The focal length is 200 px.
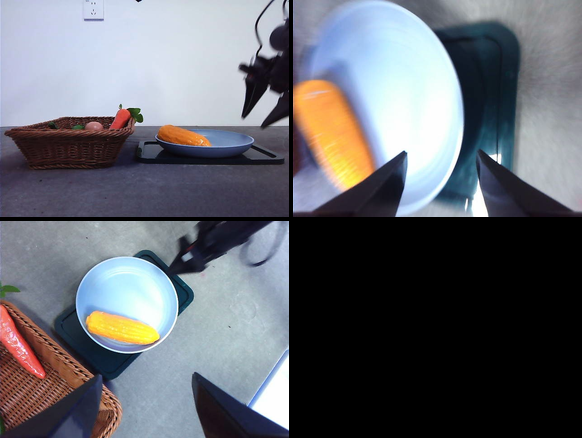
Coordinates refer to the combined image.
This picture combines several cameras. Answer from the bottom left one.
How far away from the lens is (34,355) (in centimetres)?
35.5

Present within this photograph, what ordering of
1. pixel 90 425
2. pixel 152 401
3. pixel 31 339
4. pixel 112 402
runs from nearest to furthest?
pixel 90 425, pixel 112 402, pixel 31 339, pixel 152 401

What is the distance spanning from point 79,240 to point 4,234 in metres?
0.16

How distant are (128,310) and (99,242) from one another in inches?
6.89

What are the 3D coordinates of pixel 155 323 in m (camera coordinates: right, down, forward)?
(0.015, -0.014, 0.433)

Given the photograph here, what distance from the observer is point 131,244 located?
1.579 ft

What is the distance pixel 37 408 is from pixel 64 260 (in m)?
0.30

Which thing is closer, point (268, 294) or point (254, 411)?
point (254, 411)

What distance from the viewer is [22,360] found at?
0.34m

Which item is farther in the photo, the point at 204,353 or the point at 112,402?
the point at 204,353

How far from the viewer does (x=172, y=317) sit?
16.56 inches

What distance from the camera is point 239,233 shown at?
0.31 metres

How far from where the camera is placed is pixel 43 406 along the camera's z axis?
0.35 meters

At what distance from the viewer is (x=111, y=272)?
0.44m

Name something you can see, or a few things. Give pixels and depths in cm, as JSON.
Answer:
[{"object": "brown wicker basket", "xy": [31, 397], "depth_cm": 35.5}, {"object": "bumpy orange-yellow corn", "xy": [122, 327], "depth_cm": 38.3}, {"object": "light-blue plate", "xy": [131, 284], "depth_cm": 44.9}, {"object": "smooth orange-red carrot", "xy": [18, 347], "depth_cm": 33.7}]

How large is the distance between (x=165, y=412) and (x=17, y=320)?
1.007 feet

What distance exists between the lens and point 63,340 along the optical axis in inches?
15.72

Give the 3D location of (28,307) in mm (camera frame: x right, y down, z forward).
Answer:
(-235, -43, 407)
